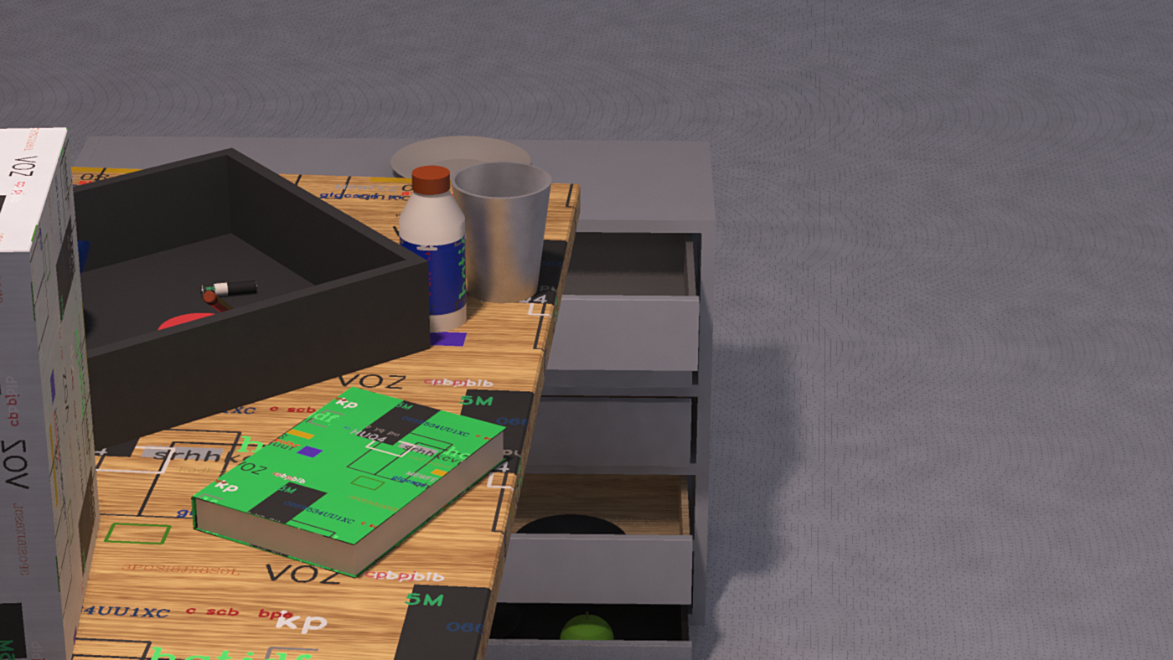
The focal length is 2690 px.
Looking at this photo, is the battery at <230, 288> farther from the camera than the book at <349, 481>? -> Yes.
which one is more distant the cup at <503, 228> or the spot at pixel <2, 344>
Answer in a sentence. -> The more distant is the cup at <503, 228>.
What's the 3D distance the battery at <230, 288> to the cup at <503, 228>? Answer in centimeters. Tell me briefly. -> Looks like 23 cm.
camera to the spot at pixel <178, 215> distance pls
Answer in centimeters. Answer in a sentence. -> Its depth is about 227 cm.
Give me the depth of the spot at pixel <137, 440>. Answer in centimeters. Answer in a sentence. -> Its depth is about 196 cm.
